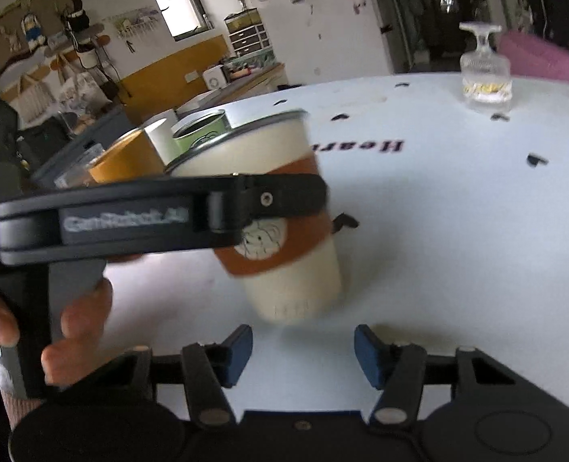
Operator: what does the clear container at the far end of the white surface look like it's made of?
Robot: glass or clear plastic
Operator: Depth order question: does the orange cup at (x=125, y=160) come after the green cup at (x=200, y=132) going away from the camera? Reply YES or NO.
Robot: NO
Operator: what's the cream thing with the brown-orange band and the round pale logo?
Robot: a cup
Operator: Please tell me whether the spot at (x=87, y=84) or the spot at (x=210, y=155) is farther from the camera.
Robot: Looks like the spot at (x=87, y=84).
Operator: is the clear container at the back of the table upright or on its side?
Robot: upright
Operator: If you measured from the camera, would the spot at (x=559, y=310) or the spot at (x=158, y=220) be closer?
Robot: The nearer one is the spot at (x=158, y=220).
Operator: The white cup at (x=162, y=134): how much farther than the spot at (x=480, y=239)? Roughly is fine.
Robot: Approximately 175 mm.
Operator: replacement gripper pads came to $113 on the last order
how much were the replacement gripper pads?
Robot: $113
